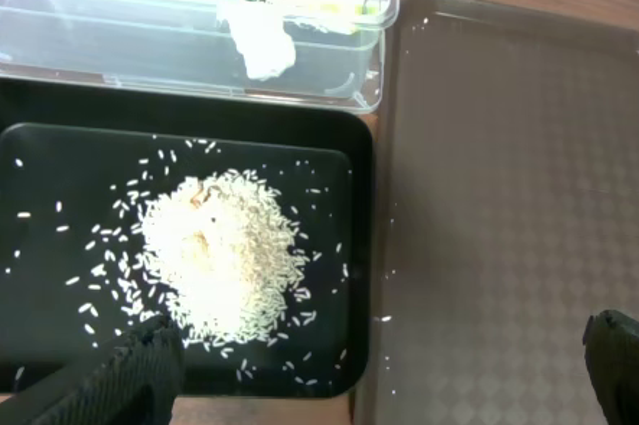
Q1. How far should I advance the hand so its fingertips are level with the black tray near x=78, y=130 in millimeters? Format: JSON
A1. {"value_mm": 244}

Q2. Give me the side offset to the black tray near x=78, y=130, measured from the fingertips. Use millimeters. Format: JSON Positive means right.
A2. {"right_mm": -219}

